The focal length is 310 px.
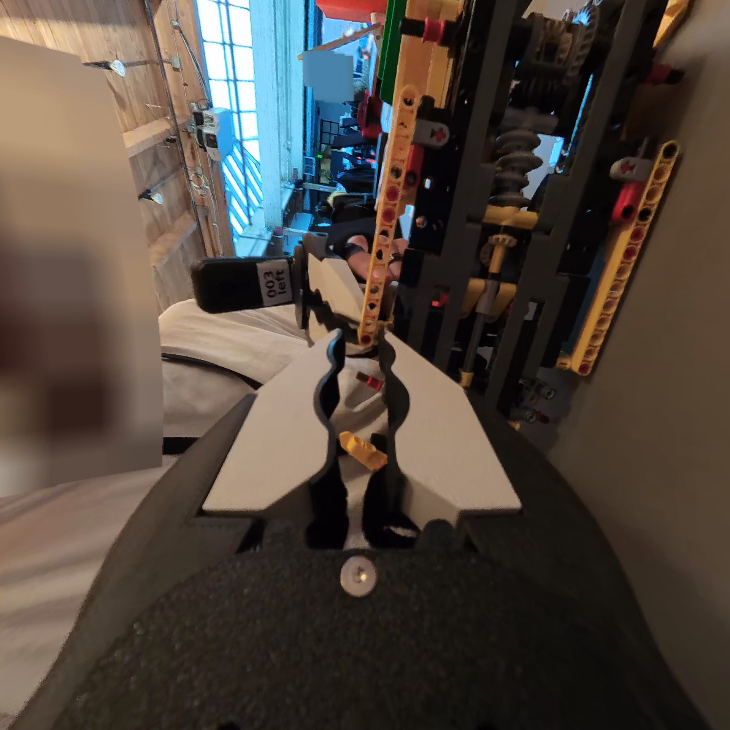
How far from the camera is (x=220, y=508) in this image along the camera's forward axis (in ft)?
0.208

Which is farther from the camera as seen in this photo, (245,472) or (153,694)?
(245,472)

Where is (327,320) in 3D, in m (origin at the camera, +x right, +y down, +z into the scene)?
(-0.026, -0.031, 0.212)

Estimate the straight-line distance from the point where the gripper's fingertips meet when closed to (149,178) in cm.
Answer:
528.4

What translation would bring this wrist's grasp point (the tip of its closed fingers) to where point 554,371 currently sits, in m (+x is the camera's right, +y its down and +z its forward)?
(0.116, 0.019, 0.033)

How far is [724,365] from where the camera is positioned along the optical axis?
0.107 meters

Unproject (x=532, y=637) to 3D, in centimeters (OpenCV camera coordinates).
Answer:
(2.4, 3.8, 4.3)

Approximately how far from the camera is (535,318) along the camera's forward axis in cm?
15.6

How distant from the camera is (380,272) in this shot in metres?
0.138

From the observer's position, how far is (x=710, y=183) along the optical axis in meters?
0.117

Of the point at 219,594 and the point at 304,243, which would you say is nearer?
the point at 219,594

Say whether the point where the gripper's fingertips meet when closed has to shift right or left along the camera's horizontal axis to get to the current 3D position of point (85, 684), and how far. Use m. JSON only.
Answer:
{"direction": "left", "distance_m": 0.036}

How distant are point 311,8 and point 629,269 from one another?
7.234 m

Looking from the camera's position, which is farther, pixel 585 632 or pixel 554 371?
pixel 554 371

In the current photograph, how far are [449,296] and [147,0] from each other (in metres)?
5.445

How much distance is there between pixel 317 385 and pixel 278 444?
2.5 centimetres

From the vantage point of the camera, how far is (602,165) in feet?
0.420

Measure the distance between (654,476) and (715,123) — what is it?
0.139 metres

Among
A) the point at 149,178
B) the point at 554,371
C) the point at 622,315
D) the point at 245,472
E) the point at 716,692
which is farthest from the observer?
the point at 149,178

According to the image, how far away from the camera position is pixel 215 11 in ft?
14.597

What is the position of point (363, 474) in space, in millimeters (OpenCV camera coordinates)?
(-2, 113, 318)

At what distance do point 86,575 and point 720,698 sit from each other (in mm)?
331

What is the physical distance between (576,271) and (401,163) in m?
0.097

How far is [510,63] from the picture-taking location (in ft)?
0.392

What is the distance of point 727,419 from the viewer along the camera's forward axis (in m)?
0.105

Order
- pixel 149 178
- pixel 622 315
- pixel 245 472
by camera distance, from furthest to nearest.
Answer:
pixel 149 178
pixel 622 315
pixel 245 472

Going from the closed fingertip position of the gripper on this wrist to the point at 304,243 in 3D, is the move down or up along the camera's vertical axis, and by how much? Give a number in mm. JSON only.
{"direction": "up", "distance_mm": 83}
